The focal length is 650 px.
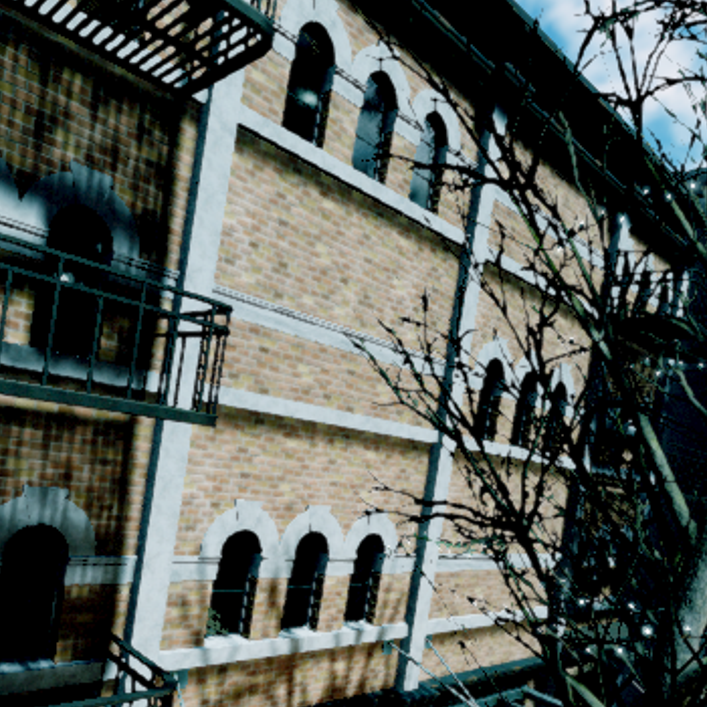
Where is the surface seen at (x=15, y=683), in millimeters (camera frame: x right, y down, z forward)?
(-2621, 2539, 4430)

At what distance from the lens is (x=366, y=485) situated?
7.47 m

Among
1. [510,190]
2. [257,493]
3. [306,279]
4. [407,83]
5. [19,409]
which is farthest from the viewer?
[407,83]

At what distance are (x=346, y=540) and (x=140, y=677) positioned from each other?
10.4ft

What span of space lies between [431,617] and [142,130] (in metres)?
6.73

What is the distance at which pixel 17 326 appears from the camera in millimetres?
4651

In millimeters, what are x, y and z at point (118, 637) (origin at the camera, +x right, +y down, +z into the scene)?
(-1923, 2304, 4818)

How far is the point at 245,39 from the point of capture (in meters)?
4.82

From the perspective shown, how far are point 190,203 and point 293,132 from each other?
1.68m

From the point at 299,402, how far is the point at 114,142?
2.89 metres

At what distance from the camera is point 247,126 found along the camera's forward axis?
6.14 metres

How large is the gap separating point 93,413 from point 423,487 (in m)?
4.55

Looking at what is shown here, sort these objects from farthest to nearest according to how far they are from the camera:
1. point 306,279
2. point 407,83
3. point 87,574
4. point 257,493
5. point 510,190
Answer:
1. point 407,83
2. point 306,279
3. point 257,493
4. point 87,574
5. point 510,190

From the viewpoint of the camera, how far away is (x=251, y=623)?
245 inches

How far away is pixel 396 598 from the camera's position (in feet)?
25.9

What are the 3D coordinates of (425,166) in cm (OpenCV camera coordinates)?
(33, -90, 346)

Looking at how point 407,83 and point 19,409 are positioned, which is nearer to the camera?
point 19,409

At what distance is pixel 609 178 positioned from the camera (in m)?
11.2

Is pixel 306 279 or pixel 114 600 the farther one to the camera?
pixel 306 279

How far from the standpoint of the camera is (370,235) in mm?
7480

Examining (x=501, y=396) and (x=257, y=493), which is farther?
(x=501, y=396)

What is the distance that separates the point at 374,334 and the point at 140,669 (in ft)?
14.2

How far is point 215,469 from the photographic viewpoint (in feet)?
19.4
